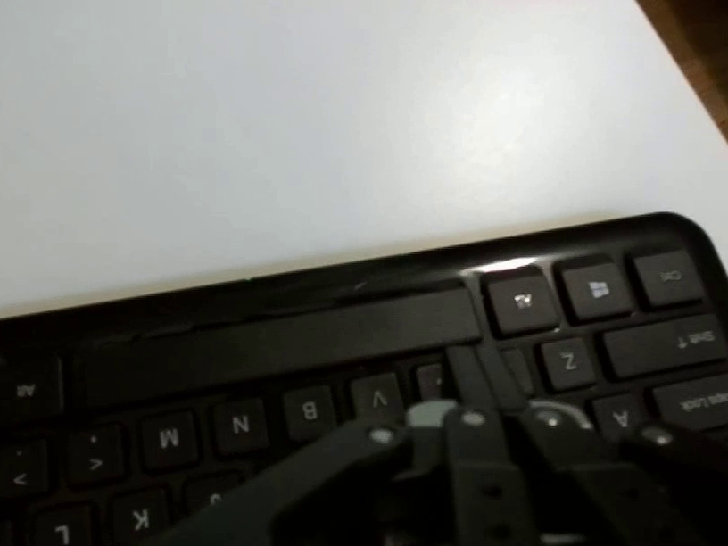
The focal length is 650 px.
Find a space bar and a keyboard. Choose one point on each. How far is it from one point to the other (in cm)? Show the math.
Space bar: pixel (160, 367), depth ~ 17.9 cm
Keyboard: pixel (1, 444), depth ~ 16.9 cm
Offset in the image plane ~ 4.3 cm
Depth offset = 17.9 - 16.9 = 1.0 cm
Distance = sqrt(offset in the image plane**2 + depth offset**2) = sqrt(4.3**2 + 1.0**2) = 4.4 cm
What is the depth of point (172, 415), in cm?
17.5
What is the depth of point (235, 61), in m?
0.228
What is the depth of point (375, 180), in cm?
21.9
